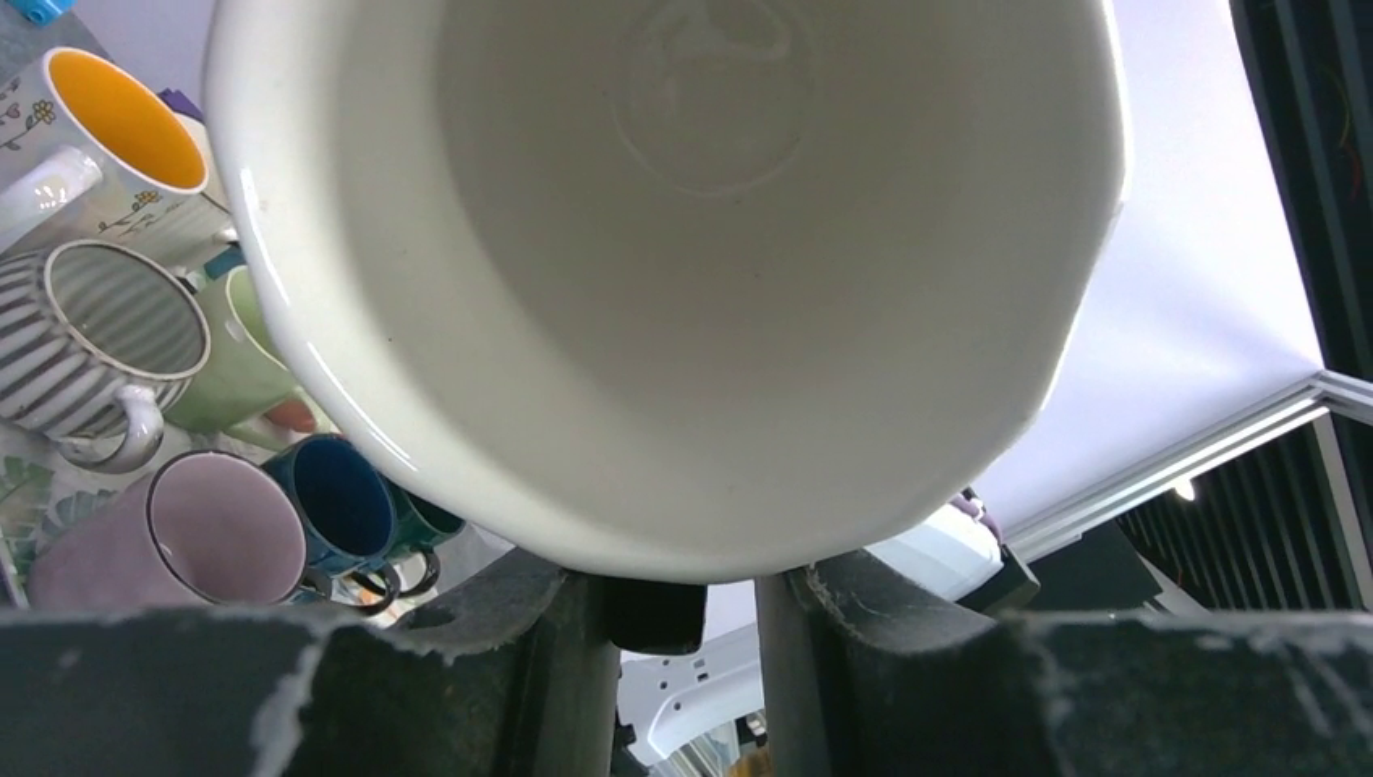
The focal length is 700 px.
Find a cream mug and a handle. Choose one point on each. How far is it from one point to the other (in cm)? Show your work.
Cream mug: at (102, 162), depth ~ 35.5 cm
Handle: at (135, 397), depth ~ 35.5 cm
Difference across the image ~ 12.1 cm
Depth difference = 35.5 - 35.5 = 0.0 cm
Total distance = sqrt(difference across the image**2 + depth difference**2) = sqrt(12.1**2 + 0.0**2) = 12.1 cm
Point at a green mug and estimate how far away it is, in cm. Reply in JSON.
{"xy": [245, 384], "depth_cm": 44.2}
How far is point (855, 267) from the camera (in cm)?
9.7
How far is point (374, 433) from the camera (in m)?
0.078
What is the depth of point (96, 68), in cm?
38.2
